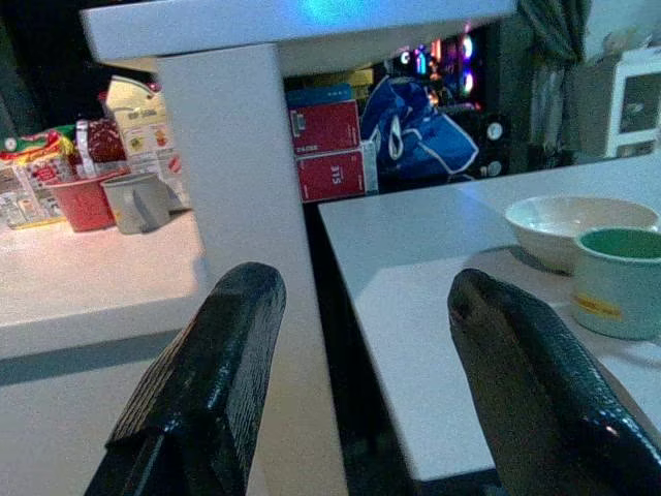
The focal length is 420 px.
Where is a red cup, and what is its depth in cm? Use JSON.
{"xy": [81, 198], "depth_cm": 67.4}
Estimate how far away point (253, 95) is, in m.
0.35
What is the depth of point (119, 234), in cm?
65.7
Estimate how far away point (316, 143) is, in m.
0.88
